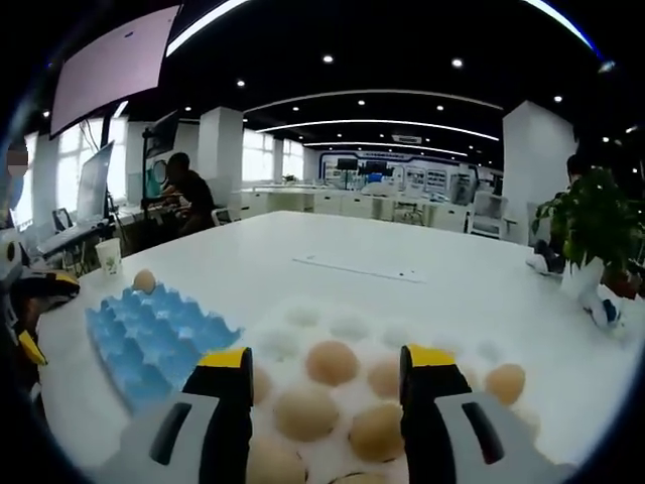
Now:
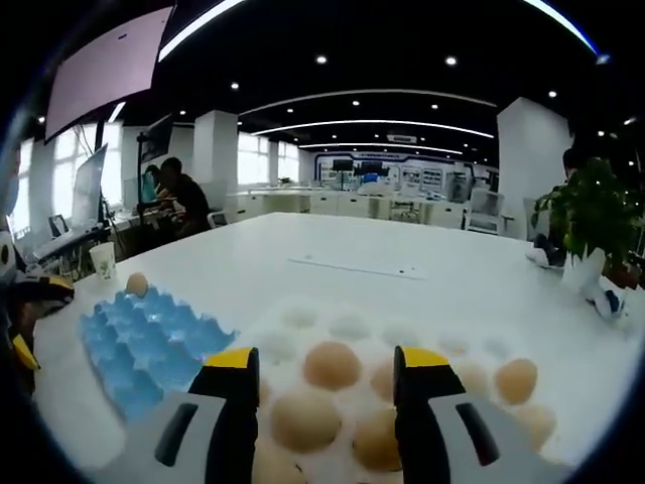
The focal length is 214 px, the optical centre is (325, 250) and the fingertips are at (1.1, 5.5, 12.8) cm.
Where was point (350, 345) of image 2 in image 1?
[349, 344]
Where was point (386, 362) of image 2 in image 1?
[383, 361]
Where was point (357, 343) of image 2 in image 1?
[356, 343]
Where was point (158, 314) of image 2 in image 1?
[166, 310]
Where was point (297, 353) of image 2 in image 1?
[300, 351]
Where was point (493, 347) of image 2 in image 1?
[486, 351]
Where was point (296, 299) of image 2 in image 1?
[299, 300]
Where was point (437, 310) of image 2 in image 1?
[435, 313]
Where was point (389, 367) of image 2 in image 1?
[390, 366]
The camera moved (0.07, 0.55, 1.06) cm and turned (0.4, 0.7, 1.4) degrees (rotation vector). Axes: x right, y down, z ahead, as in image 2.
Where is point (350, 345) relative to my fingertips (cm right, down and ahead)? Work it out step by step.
Same point in image 1: (349, 344)
Lens distortion: small
Without the rotation = (349, 344) rotated by (-0.4, -0.7, -1.4) degrees = (349, 345)
Parallax in x = 349 − 350 = -1 px, too small to triangulate
Depth ≈ 17.4 cm
Right of the camera ≈ 2.2 cm
Down from the camera ≈ 8.3 cm
From the fingertips = (right, down, depth) − fingertips = (2.2, 8.3, 17.4) − (1.1, 5.5, 12.8) = (1.1, 2.8, 4.6) cm
Between the fingers? no
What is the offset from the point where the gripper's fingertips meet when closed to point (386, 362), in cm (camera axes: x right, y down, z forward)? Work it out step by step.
Same point in image 1: (383, 361)
Lens distortion: too large to triangulate
Depth ≈ 15.0 cm
Right of the camera ≈ 4.9 cm
Down from the camera ≈ 9.0 cm
From the fingertips = (right, down, depth) − fingertips = (4.9, 9.0, 15.0) − (1.1, 5.5, 12.8) = (3.8, 3.5, 2.2) cm
Between the fingers? no
